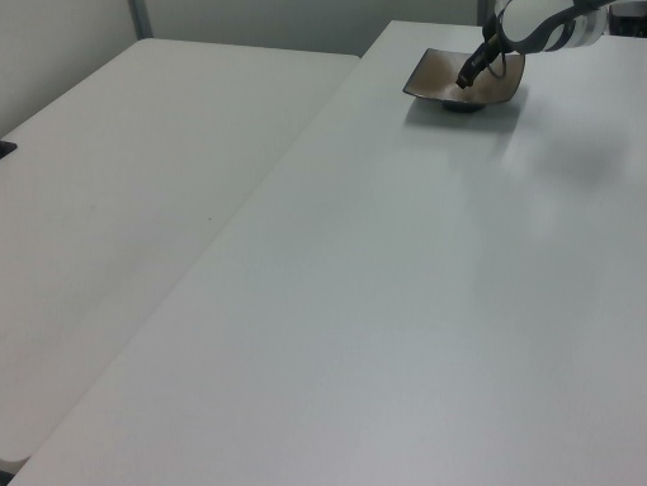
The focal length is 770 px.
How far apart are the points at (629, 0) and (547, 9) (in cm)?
12.2
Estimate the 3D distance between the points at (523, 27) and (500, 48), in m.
0.204
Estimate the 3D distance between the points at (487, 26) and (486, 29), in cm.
0.7
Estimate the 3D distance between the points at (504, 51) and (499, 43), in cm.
2.1
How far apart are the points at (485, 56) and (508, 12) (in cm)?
20.3
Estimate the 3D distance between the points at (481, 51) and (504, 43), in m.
0.048
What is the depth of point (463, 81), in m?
1.503
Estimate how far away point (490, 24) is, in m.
1.393
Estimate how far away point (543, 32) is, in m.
1.187
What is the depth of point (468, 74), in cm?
146.6
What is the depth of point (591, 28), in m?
1.243
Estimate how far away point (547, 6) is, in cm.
116.7
